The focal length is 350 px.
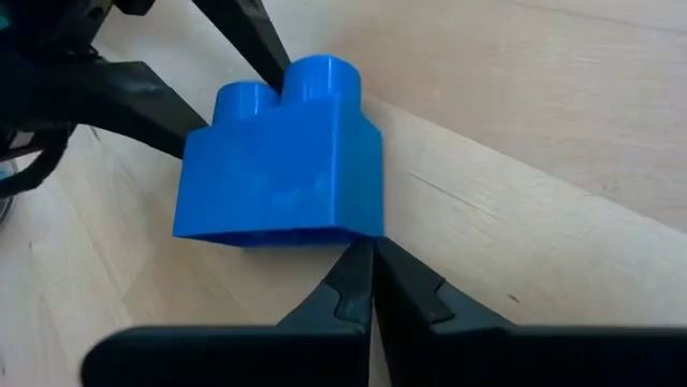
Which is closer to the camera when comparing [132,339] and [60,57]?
[132,339]

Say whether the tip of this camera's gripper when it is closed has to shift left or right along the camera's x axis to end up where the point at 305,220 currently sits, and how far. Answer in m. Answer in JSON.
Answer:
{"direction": "left", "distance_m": 0.020}

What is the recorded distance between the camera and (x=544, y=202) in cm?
9.1

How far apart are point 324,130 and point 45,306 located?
222 mm

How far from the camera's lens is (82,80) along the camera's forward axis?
11.7cm

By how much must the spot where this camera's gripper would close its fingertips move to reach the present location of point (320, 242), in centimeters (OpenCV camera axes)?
(-1.8, -0.2, 0.8)

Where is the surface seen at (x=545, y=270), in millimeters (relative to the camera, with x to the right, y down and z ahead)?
(51, 19, 87)

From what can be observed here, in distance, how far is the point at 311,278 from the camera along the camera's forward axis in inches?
4.73

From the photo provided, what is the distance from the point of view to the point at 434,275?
7.5 centimetres

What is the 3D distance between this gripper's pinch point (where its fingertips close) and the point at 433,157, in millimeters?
35

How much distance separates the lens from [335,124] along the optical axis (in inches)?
3.63

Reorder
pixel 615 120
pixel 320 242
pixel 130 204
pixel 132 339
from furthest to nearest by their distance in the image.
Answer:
pixel 130 204, pixel 320 242, pixel 615 120, pixel 132 339

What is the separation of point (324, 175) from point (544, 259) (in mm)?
60

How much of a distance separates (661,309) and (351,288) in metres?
0.068

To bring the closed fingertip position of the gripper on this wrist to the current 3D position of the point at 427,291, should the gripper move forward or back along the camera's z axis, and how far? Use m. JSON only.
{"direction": "back", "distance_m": 0.040}

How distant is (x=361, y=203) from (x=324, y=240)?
0.83 inches

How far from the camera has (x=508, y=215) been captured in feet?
0.312

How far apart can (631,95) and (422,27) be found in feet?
0.225

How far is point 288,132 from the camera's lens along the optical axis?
9.9cm

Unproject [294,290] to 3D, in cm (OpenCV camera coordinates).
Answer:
(-1.7, 3.4, 12.2)

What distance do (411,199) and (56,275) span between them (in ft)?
0.735

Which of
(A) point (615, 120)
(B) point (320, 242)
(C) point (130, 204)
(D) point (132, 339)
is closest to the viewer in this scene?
(D) point (132, 339)

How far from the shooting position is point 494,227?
3.78 inches

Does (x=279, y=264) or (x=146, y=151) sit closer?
(x=279, y=264)

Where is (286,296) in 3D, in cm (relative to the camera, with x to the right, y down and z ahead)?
(-2.0, 3.6, 12.3)

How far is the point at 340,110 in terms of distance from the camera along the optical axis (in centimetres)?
9.4

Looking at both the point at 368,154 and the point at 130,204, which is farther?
the point at 130,204
